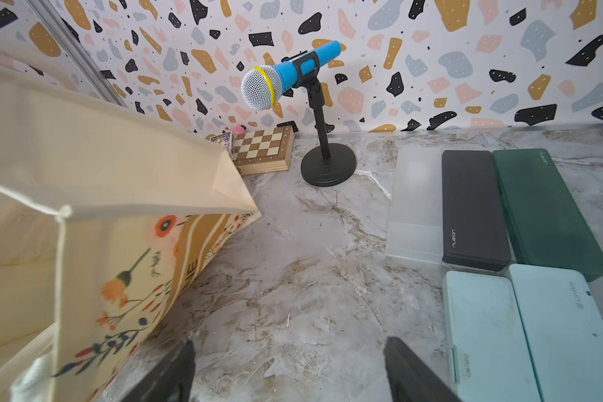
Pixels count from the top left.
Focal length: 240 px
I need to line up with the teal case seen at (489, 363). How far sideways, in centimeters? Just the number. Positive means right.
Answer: 19.3
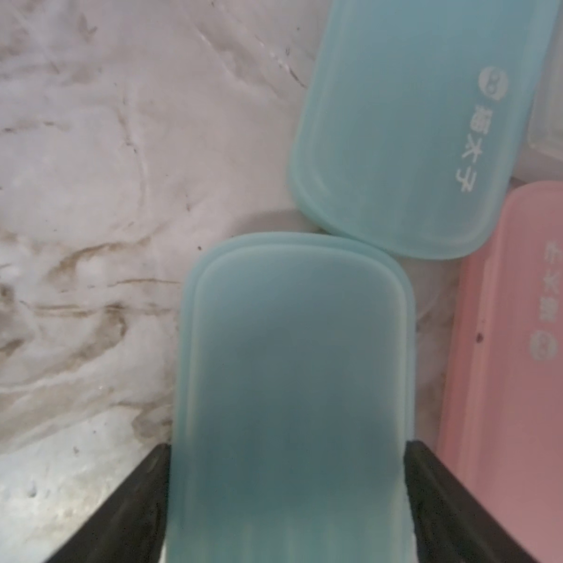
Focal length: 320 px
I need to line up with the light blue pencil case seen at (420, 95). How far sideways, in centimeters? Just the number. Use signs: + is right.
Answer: 4.0
